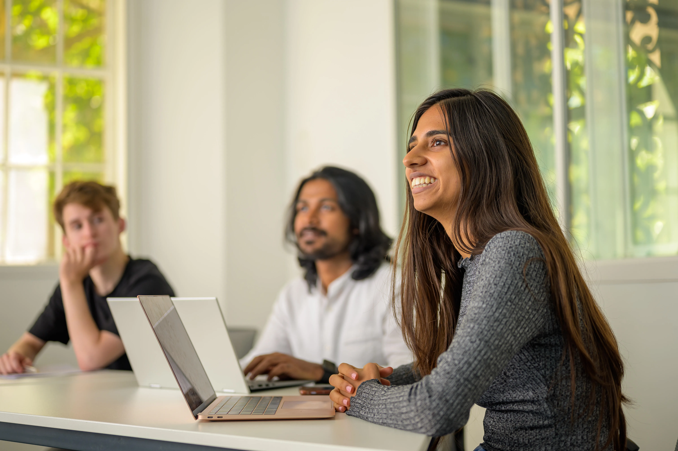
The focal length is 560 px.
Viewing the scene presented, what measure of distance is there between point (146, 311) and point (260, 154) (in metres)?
2.77

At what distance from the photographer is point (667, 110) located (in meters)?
1.66

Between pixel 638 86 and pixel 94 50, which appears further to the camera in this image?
pixel 94 50

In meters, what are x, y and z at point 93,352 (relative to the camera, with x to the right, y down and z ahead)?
(-0.79, 0.41, 1.80)

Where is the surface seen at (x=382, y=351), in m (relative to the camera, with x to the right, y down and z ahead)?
(0.16, 0.47, 2.08)

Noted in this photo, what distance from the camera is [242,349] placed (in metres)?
2.45

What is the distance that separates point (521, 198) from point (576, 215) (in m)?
0.94

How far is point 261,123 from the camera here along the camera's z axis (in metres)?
3.75

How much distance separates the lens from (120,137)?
366 cm

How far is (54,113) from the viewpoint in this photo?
358 centimetres

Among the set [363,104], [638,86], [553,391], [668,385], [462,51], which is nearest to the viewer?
[553,391]

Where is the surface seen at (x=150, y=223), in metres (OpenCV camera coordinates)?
(-1.22, -0.01, 3.63)

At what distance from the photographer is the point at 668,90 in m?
1.66

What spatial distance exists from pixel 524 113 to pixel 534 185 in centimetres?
119

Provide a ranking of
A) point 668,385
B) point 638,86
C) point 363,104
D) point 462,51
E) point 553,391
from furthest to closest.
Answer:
point 363,104 → point 462,51 → point 638,86 → point 668,385 → point 553,391

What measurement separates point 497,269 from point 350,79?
8.50 ft

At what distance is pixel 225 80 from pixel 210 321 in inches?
101

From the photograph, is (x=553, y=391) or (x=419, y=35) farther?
(x=419, y=35)

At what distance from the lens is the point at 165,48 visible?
3.69 meters

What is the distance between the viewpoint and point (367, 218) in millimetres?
2260

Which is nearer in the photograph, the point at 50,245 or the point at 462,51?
the point at 462,51

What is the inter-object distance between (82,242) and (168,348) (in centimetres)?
111

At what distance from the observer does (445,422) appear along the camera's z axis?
2.91 ft
